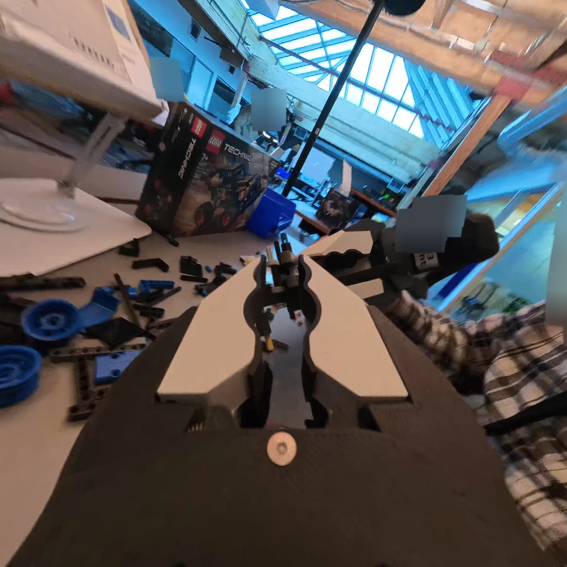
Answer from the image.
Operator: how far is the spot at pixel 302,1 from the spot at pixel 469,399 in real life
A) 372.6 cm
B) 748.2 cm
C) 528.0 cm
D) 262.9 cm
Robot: C
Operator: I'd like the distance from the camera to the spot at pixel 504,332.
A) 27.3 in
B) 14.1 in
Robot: B
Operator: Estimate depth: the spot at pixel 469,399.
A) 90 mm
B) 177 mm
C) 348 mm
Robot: C
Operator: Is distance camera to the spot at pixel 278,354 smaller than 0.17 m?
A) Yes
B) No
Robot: B
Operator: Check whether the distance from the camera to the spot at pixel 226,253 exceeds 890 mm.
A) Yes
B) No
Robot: B
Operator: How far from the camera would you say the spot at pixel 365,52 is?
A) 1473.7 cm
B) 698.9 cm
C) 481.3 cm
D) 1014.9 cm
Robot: C
